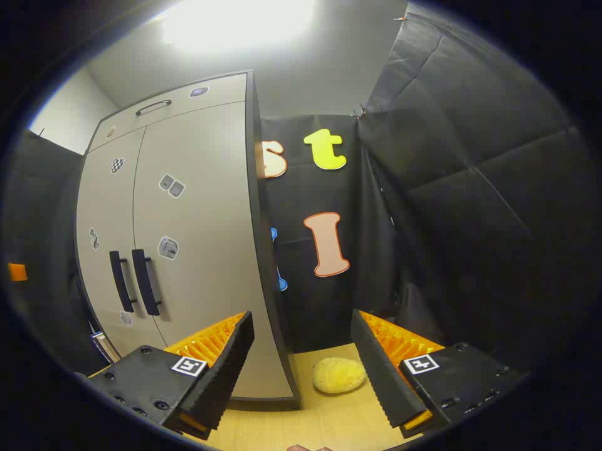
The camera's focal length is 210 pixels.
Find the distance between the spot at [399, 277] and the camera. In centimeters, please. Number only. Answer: 81.4
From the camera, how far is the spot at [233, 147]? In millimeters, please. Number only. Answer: 317
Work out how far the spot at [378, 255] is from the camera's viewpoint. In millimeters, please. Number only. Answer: 848
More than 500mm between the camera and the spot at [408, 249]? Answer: yep
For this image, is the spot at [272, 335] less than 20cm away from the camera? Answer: nope
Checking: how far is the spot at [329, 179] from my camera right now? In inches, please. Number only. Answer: 34.7
